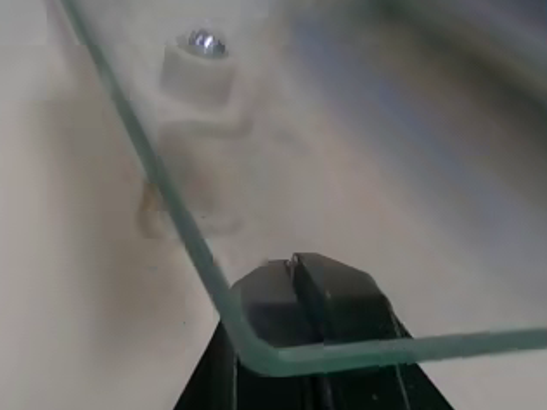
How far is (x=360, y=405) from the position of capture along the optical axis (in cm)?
6.3

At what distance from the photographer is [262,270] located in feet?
0.275

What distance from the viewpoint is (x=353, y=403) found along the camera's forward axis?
0.208 feet

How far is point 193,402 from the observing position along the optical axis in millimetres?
70
